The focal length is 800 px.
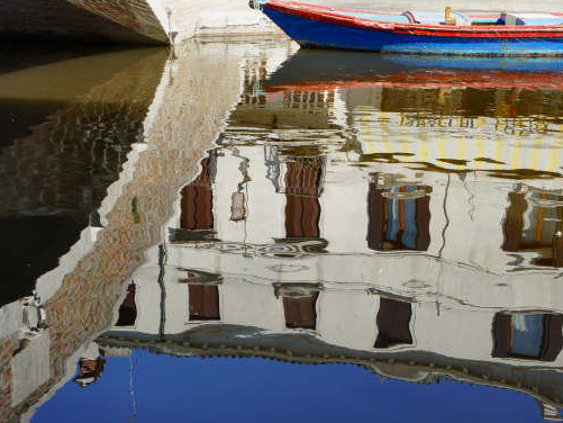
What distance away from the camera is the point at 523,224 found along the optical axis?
264 inches

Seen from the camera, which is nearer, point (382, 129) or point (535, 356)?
point (535, 356)

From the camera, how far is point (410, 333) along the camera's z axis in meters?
4.95

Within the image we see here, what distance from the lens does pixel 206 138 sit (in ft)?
31.5

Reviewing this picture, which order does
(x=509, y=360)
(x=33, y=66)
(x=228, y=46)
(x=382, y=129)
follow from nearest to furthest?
(x=509, y=360) < (x=382, y=129) < (x=33, y=66) < (x=228, y=46)

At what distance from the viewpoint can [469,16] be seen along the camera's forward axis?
1892cm

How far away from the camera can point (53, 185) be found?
7.62 metres

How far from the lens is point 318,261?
19.7 feet

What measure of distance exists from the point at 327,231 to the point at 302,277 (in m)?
1.02

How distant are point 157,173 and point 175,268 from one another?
2.50m

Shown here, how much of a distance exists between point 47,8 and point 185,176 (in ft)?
39.5

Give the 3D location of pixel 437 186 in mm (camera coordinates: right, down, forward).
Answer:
(1507, -244, 7771)

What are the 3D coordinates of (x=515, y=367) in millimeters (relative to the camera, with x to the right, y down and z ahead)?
(1332, 887, 4580)

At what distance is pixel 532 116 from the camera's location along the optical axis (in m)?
11.6

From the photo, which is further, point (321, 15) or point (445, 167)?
point (321, 15)

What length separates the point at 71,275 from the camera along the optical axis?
217 inches

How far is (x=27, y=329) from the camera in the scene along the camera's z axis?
4.72 metres

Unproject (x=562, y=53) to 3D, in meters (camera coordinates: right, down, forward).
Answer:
(6.31, -3.55, 18.17)

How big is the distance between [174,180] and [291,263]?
236cm

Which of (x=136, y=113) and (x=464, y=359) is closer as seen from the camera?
(x=464, y=359)

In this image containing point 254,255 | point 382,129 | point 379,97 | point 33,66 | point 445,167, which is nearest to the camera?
point 254,255

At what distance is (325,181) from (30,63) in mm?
10378

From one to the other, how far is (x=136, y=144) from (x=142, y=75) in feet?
19.3
